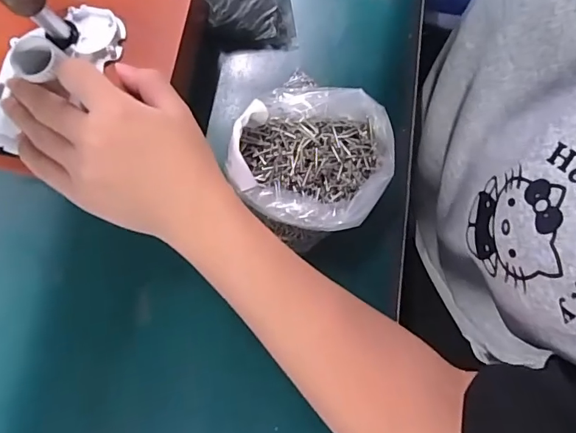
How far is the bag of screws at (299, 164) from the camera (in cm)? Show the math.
Opposite edges: (370, 97), (256, 215)
Real size ≈ 12.1 cm
Size in the image = √((370 - 256)² + (215 - 97)²) = 164 px
Focal length ≈ 460 px
Depth = focal length × real size / size in the image = 460 × 12.1 / 164 = 33.9 cm
